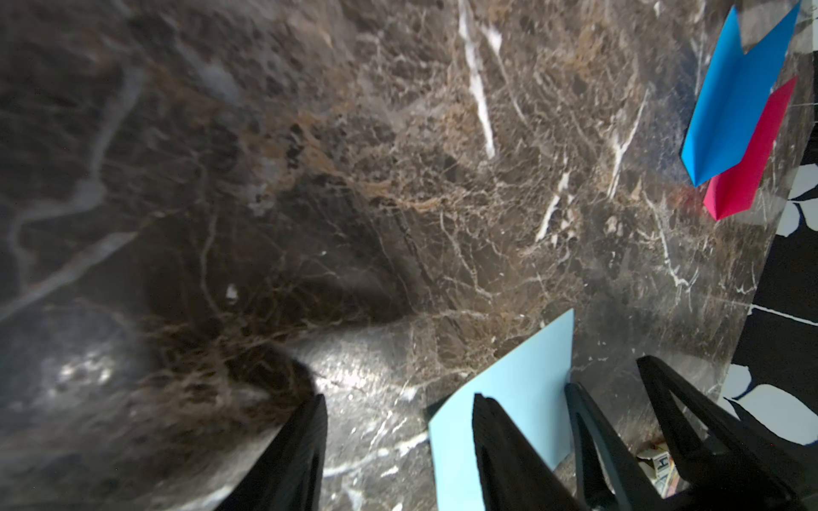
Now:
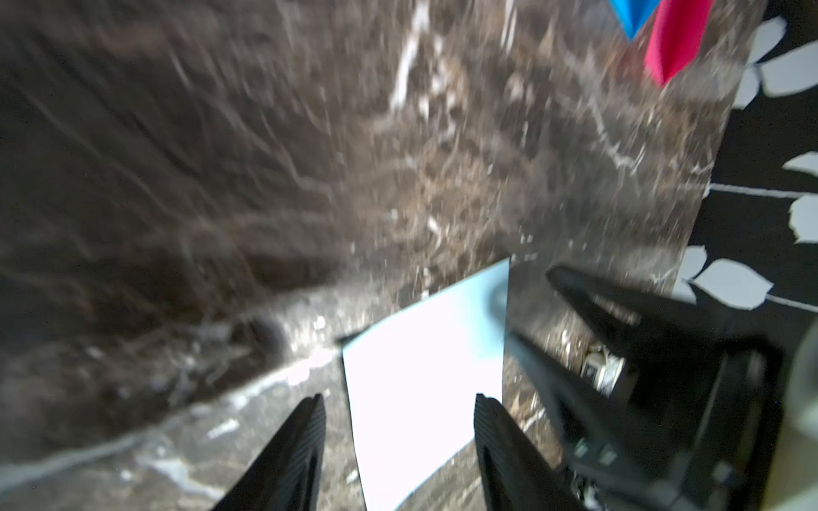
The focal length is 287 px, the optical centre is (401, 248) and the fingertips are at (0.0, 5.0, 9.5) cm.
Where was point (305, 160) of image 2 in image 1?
[483, 275]
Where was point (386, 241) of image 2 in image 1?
[513, 336]
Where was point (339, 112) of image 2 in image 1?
[508, 243]
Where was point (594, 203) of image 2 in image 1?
[655, 316]
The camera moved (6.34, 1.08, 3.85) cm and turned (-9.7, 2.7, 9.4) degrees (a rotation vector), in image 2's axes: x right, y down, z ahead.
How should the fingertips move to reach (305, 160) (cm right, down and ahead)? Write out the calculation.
Same point in image 1: (483, 275)
Lens distortion: small
Corrected for the turn = (483, 275) rotated by (9.7, -2.7, -9.4) degrees = (468, 214)
Parallax in x = 468 - 305 = 163 px
Pixels from centre = 468 - 401 = 67 px
Depth = (focal length · move right - pixels from centre · move ahead) / parallax = (287 · 6.34 - 67 · 3.85) / 163 = (1819.58 - 257.95) / 163 = 1561.63 / 163 = 9.6 cm
Right of the camera ≈ -3.2 cm
Down from the camera ≈ -2.7 cm
Offset = (right, down, depth) - fingertips = (-3.2, -2.7, 9.6) - (0.0, 5.0, 9.5) = (-3.2, -7.7, 0.1) cm
Would the fingertips close on that exact spot? no
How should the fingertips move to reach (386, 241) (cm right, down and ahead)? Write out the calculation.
Same point in image 1: (513, 336)
Lens distortion: small
Corrected for the turn = (513, 336) rotated by (9.7, -2.7, -9.4) degrees = (503, 267)
Parallax in x = 503 - 386 = 117 px
Pixels from centre = 503 - 401 = 102 px
Depth = (focal length · move right - pixels from centre · move ahead) / parallax = (287 · 6.34 - 102 · 3.85) / 117 = (1819.58 - 392.7) / 117 = 1426.88 / 117 = 12.2 cm
Right of the camera = (x - centre x) · depth / focal length = (386 - 401) · 12.2 / 287 = -0.6 cm
Down from the camera = (y - centre y) · depth / focal length = (241 - 248) · 12.2 / 287 = -0.3 cm
Offset = (right, down, depth) - fingertips = (-0.6, -0.3, 12.2) - (0.0, 5.0, 9.5) = (-0.6, -5.3, 2.7) cm
Would the fingertips close on that exact spot? no
